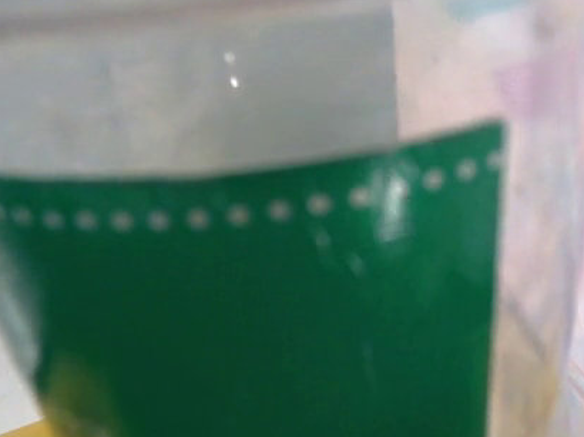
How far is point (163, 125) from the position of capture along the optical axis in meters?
0.24

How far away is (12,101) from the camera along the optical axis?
0.25 meters

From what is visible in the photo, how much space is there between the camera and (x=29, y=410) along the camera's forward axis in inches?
9.95

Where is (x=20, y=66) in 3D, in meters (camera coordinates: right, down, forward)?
(-0.118, -0.067, 0.253)

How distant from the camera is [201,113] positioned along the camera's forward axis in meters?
0.24

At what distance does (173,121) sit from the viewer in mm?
243

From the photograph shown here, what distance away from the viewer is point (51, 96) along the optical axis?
24.8 centimetres

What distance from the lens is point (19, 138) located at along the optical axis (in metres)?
0.24

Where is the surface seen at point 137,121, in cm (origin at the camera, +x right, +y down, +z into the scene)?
(-6.5, -4.1, 24.3)

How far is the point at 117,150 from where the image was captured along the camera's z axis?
240 mm

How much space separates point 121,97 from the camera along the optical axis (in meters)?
0.25
